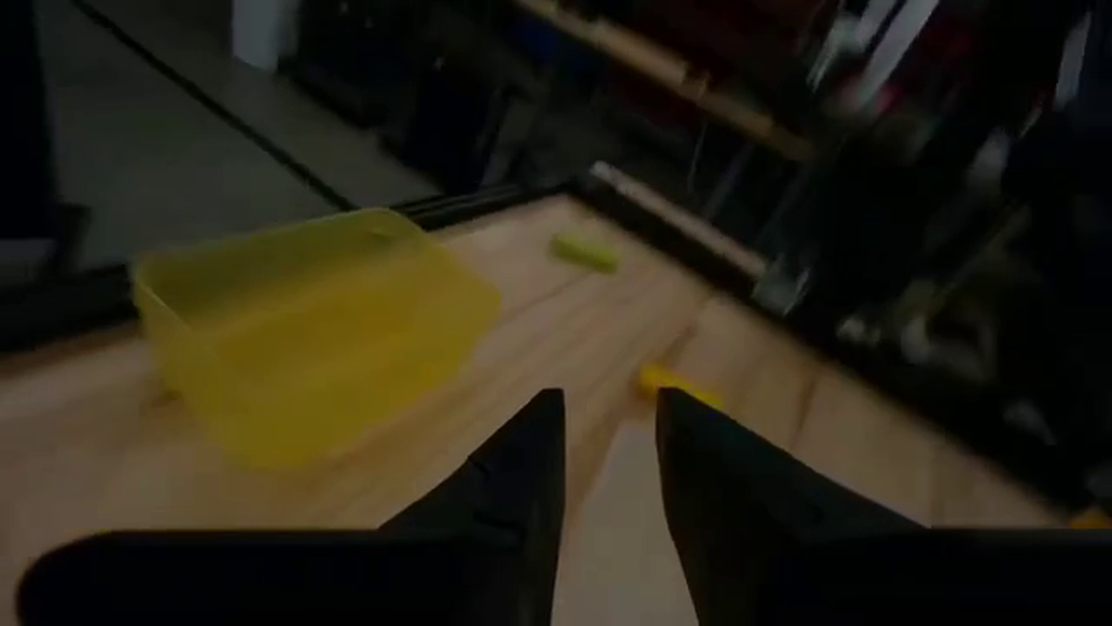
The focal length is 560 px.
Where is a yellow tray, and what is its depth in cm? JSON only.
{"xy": [313, 331], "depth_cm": 38.3}
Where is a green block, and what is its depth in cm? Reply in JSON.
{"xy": [584, 256], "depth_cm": 63.2}
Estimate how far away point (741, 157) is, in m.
2.764
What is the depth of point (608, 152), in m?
3.377
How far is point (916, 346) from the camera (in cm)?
75.9
